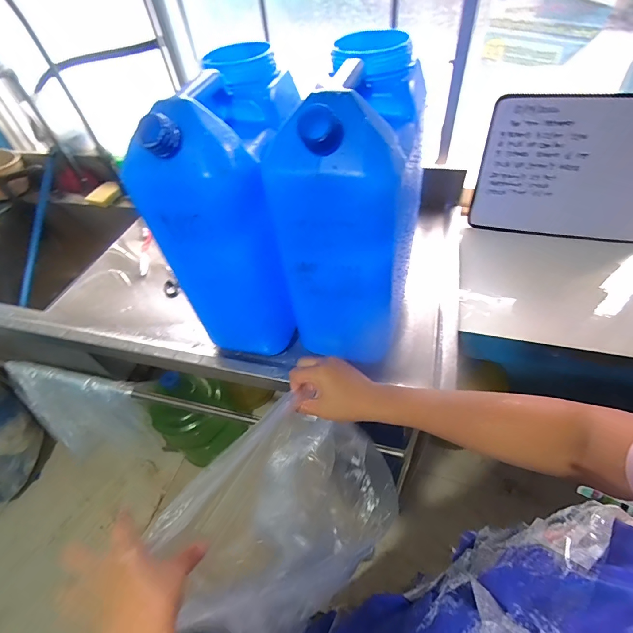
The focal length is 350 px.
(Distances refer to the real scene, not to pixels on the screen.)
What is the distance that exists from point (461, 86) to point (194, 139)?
26.82 inches

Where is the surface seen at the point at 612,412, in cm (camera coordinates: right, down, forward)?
(29.7, 9.6, 35.3)

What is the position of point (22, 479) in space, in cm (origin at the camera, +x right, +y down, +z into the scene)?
(-111.4, 61.9, 133.8)

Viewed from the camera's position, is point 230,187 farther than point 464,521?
No

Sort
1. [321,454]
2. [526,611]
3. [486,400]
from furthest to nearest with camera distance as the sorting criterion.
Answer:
[321,454] → [486,400] → [526,611]

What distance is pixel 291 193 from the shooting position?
40.5 centimetres

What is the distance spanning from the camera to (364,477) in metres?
0.579

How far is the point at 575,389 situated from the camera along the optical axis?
0.746m

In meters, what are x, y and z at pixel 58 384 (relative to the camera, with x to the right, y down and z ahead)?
(-0.777, 0.203, 1.063)

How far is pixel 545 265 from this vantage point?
85.3 centimetres

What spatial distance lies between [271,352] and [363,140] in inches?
15.97

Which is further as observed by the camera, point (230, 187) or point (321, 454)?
point (321, 454)

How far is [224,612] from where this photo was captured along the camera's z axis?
0.368 metres

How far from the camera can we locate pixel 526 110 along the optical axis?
0.743 meters

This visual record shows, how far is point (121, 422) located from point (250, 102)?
1013 millimetres

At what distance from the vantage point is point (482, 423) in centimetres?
39.6

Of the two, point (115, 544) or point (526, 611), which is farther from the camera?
point (115, 544)

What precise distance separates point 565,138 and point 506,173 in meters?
0.123

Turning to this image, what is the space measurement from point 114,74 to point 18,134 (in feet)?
2.126

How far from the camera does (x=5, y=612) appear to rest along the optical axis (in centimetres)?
117.6

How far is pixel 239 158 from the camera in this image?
41.8 cm

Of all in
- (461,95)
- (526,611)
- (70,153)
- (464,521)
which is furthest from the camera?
(464,521)

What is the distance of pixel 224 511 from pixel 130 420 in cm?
84.2
